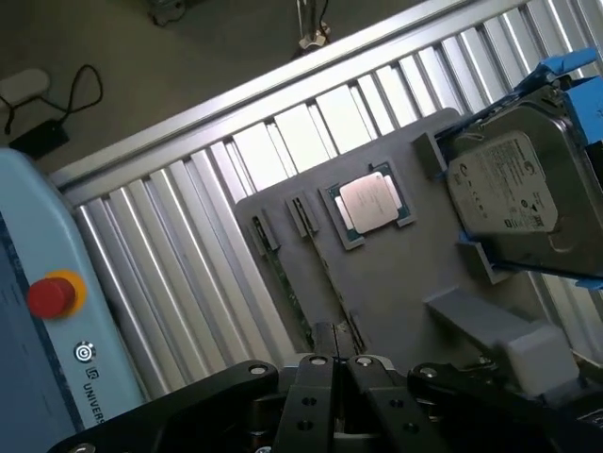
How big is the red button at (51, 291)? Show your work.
Actual size ≈ 3.0 cm
Edge pixels: (51, 277), (51, 318)
Size in pixels = 318 - 277 = 41 px
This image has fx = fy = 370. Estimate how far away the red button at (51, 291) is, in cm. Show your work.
Distance = focal length * actual size / size in pixels = 370 * 3.0 / 41 = 27.1 cm
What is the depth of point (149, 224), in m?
0.330
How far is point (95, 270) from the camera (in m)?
0.330
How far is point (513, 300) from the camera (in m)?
0.315
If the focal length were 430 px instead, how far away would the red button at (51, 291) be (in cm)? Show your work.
Distance = focal length * actual size / size in pixels = 430 * 3.0 / 41 = 31.5 cm
